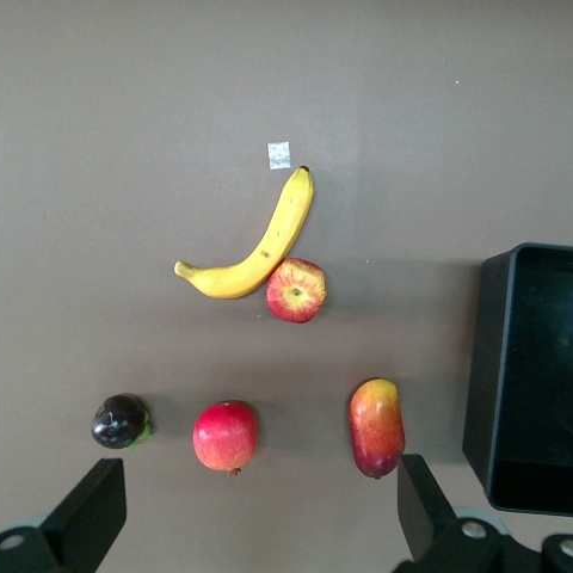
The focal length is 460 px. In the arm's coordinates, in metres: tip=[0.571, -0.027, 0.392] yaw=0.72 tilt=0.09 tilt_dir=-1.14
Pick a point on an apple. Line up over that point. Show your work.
Apple: at (295, 289)
Going straight down, the gripper lands at: (292, 293)
Error right in the image: about 0.003 m
Error up in the image: about 0.005 m
Image right, in the arm's axes = (cos(yaw), sin(yaw)) = (cos(0.72), sin(0.72)) = (0.752, 0.659)
Image up, in the arm's axes = (-sin(yaw), cos(yaw)) = (-0.659, 0.752)
Move = error right * image right + error up * image up = 0.003 * (0.752, 0.659) + 0.005 * (-0.659, 0.752) = (-0.001, 0.006) m
Target = tip + move = (0.571, -0.027) + (-0.001, 0.006) = (0.570, -0.021) m
Distance to move = sqrt((-0.001)^2 + 0.006^2) = 0.006 m
Lined up already (within 0.02 m)? 0.006 < 0.02, so yes
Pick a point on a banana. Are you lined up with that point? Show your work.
Banana: at (258, 253)
Going straight down, the gripper lands at: (292, 293)
Error right in the image: about -0.038 m
Error up in the image: about 0.041 m
Image right, in the arm's axes = (cos(yaw), sin(yaw)) = (cos(0.72), sin(0.72)) = (0.752, 0.659)
Image up, in the arm's axes = (-sin(yaw), cos(yaw)) = (-0.659, 0.752)
Move = error right * image right + error up * image up = -0.038 * (0.752, 0.659) + 0.041 * (-0.659, 0.752) = (-0.056, 0.006) m
Target = tip + move = (0.571, -0.027) + (-0.056, 0.006) = (0.515, -0.021) m
Distance to move = sqrt((-0.056)^2 + 0.006^2) = 0.056 m
Lined up (within 0.02 m)? 0.056 >= 0.02, so no
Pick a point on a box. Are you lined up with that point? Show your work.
Box: at (481, 371)
Going straight down, the gripper lands at: (292, 293)
Error right in the image: about 0.209 m
Error up in the image: about -0.093 m
Image right, in the arm's axes = (cos(yaw), sin(yaw)) = (cos(0.72), sin(0.72)) = (0.752, 0.659)
Image up, in the arm's axes = (-sin(yaw), cos(yaw)) = (-0.659, 0.752)
Move = error right * image right + error up * image up = 0.209 * (0.752, 0.659) + (-0.093) * (-0.659, 0.752) = (0.218, 0.068) m
Target = tip + move = (0.571, -0.027) + (0.218, 0.068) = (0.789, 0.041) m
Distance to move = sqrt(0.218^2 + 0.068^2) = 0.228 m
Lined up (within 0.02 m)? 0.228 >= 0.02, so no
